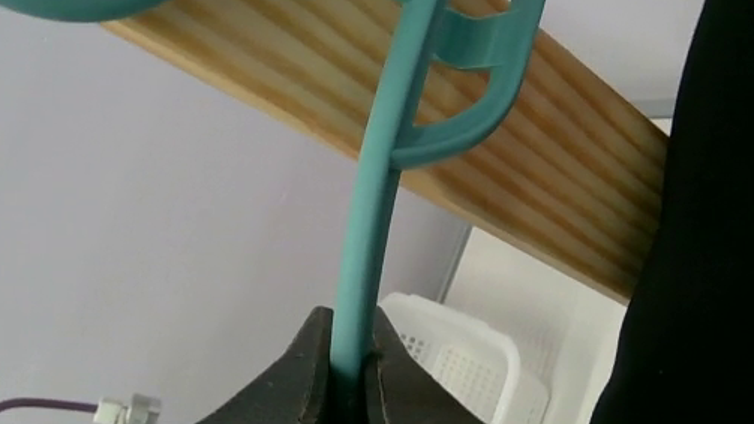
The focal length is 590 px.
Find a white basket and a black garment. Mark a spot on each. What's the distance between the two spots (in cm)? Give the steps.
White basket: at (472, 360), depth ≈ 73.9 cm
Black garment: at (729, 363), depth ≈ 12.4 cm
Gap in the image plane ≈ 14.4 cm
Depth gap = 73.9 − 12.4 = 61.5 cm
Straight-line distance = √(gap in the image plane² + depth gap²) = √(14.4² + 61.5²) = 63.2 cm
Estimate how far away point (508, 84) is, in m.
0.108
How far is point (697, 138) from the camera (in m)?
0.146
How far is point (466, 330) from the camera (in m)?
0.630
